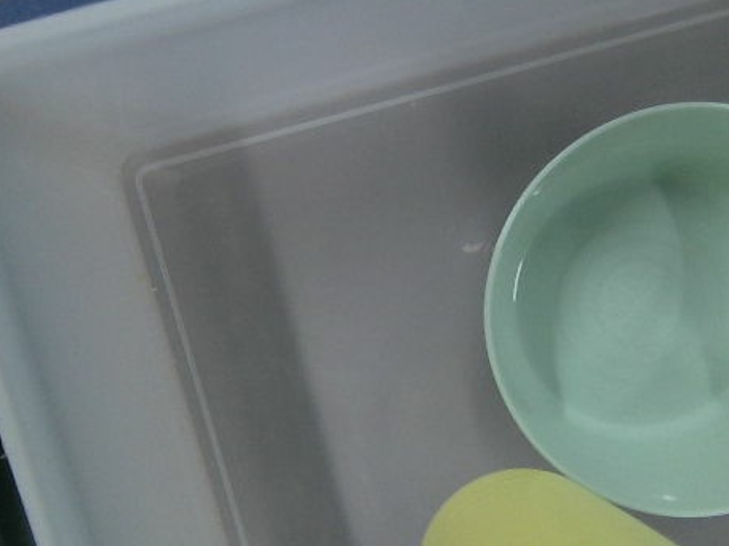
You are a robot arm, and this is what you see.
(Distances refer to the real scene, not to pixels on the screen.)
What is the distance between the spot at pixel (264, 96) and the spot at pixel (373, 532), measured point to point?
Straight line: 15.6 centimetres.
Of the two, the spot at pixel (35, 463) and the spot at pixel (363, 399), which one is farther back?
The spot at pixel (363, 399).
how far away is the spot at pixel (515, 90) from the spot at pixel (513, 427)
Close to 11.7 centimetres.
What is the true 3D distance from the spot at pixel (223, 245) to the spot at pixel (35, 463)?
Estimated: 11.5 centimetres.
What's the range from the camera to the spot at pixel (515, 90)?
Looks like 25.7 centimetres.
Say the depth of the spot at pixel (223, 245).
Around 25.8 centimetres.
What's the camera's distance to the spot at pixel (373, 532)?
Roughly 26.0 centimetres from the viewpoint.
Depth estimate for the spot at pixel (264, 96), please.
Somewhere near 25.5 centimetres.
